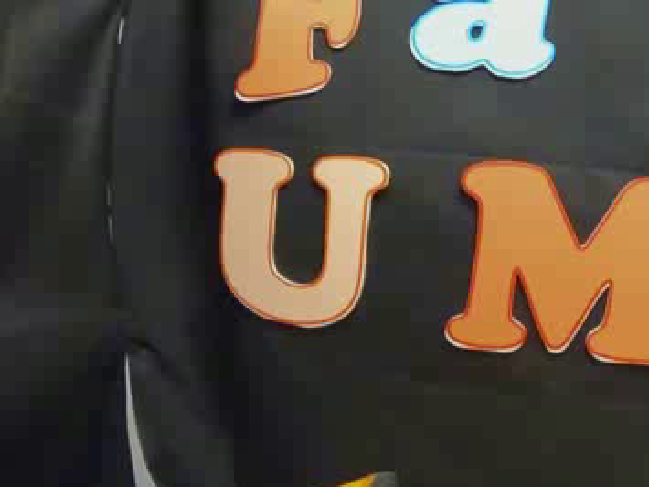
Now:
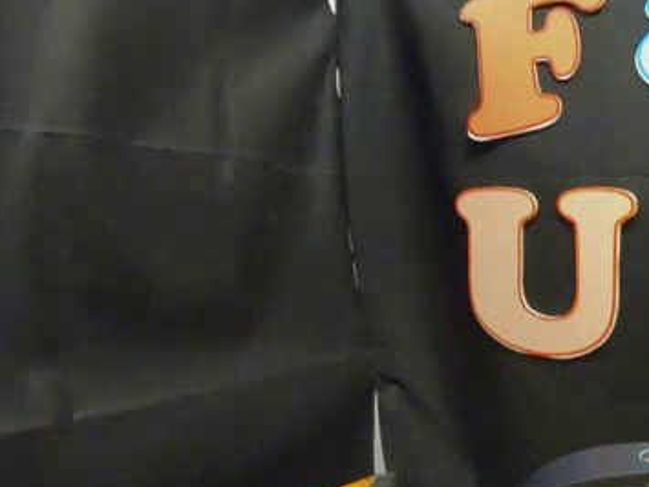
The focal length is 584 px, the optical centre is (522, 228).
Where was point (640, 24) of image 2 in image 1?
[422, 2]
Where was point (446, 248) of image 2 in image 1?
[202, 207]
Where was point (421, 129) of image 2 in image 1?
[193, 85]
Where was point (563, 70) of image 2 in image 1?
[339, 39]
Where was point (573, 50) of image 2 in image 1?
[351, 20]
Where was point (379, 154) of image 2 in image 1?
[147, 110]
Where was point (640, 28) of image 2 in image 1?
[421, 6]
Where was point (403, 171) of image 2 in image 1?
[170, 126]
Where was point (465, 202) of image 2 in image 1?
[223, 161]
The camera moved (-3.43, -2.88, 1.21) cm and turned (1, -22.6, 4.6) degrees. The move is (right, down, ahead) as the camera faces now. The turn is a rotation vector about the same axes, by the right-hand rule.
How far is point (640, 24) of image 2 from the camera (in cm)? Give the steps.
Match in image 1: (422, 2)
Lens distortion: too large to triangulate
Estimated depth ≈ 88.8 cm
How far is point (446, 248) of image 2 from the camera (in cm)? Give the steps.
Match in image 1: (202, 207)
Lens distortion: too large to triangulate
Estimated depth ≈ 112.3 cm
